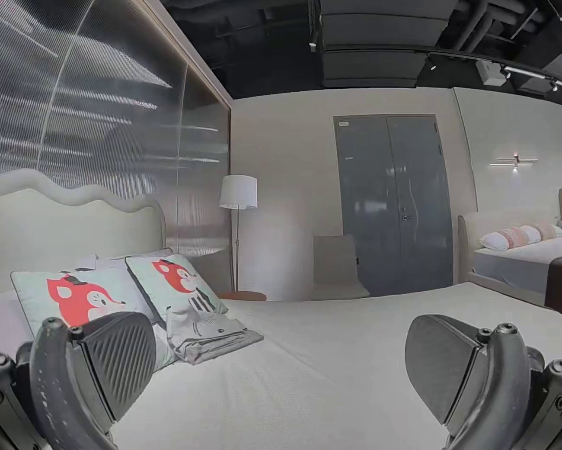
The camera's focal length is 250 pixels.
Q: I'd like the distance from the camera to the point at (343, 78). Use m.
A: 2.68
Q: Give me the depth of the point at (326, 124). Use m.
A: 2.89
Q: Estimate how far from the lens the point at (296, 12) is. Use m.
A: 2.40
